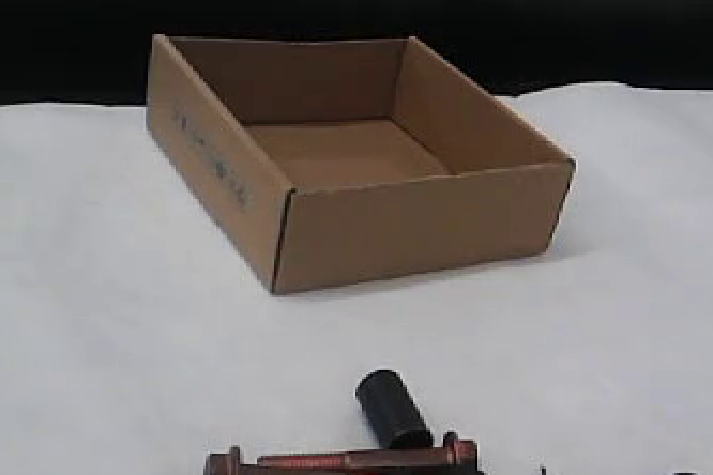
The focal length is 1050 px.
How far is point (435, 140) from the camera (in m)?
0.563
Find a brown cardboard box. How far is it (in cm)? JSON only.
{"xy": [350, 163], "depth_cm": 54.2}
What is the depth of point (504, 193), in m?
0.469
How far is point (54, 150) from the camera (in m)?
0.487
